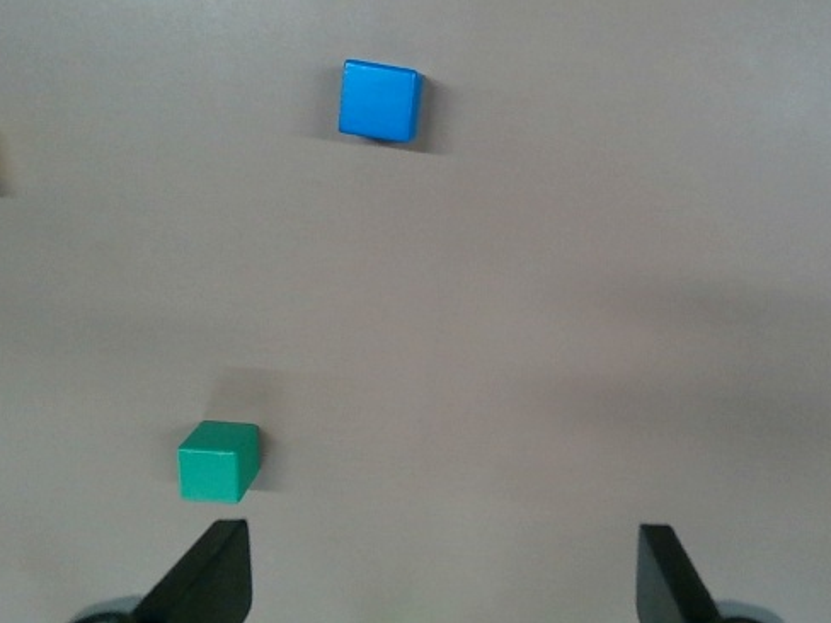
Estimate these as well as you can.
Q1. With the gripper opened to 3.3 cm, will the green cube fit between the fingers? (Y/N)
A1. N

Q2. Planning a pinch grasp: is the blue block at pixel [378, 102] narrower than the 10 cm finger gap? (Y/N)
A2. Y

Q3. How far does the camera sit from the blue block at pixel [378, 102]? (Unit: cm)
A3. 45.6

